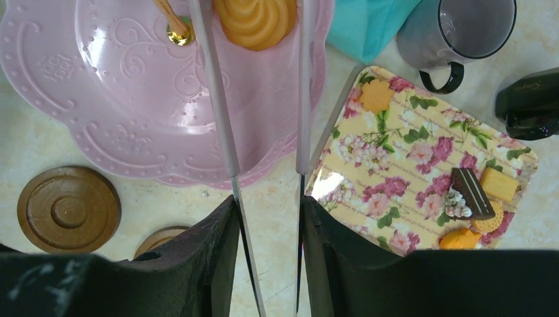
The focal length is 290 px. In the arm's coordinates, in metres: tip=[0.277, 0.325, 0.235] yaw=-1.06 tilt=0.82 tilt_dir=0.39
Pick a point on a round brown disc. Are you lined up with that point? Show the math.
Round brown disc: pixel (68, 203)
Spot straight below the gripper: (253, 167)
Error right in the picture ≈ -0.220 m
Error up in the picture ≈ -0.041 m
Picture right, in the arm's axes = (cos(yaw), sin(yaw)) = (cos(-1.06), sin(-1.06)) = (0.489, -0.872)
Picture up, in the arm's axes = (-sin(yaw), cos(yaw)) = (0.872, 0.489)
Move = error right × picture right + error up × picture up = -0.220 × (0.489, -0.872) + (-0.041) × (0.872, 0.489) = (-0.143, 0.172) m
New position = tip + move = (0.277, 0.325) + (-0.143, 0.172) = (0.134, 0.497) m
Length of the move = √((-0.143)² + 0.172²) = 0.224 m
Lined up (within 0.02 m)? 0.224 ≥ 0.02, so no
